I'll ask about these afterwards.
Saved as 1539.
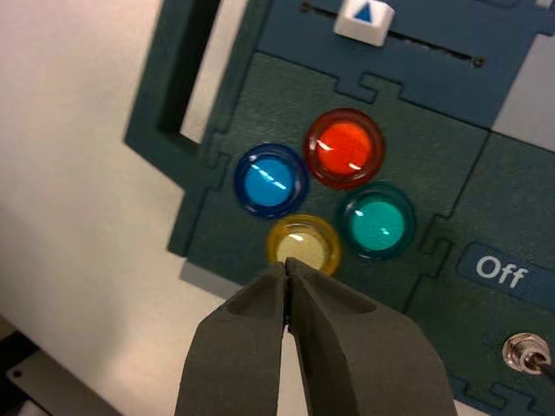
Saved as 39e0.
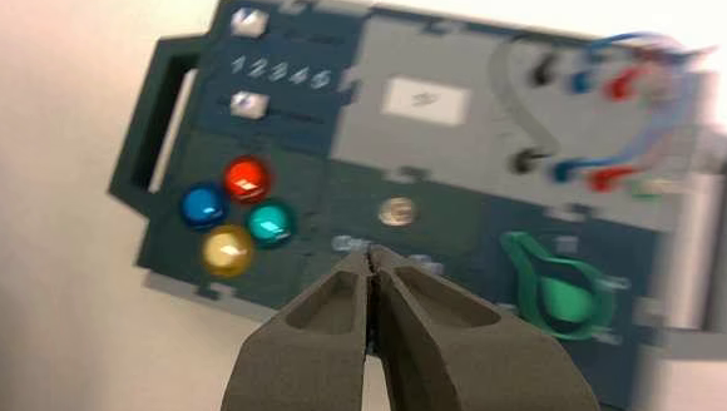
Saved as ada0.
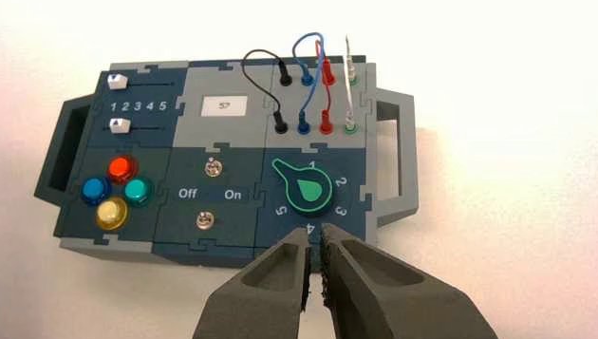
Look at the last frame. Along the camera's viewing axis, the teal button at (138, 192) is thirty-nine centimetres out.
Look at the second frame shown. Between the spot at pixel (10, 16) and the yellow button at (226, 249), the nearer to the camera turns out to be the yellow button at (226, 249).
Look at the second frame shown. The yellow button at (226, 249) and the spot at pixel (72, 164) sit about twenty-three centimetres from each other.
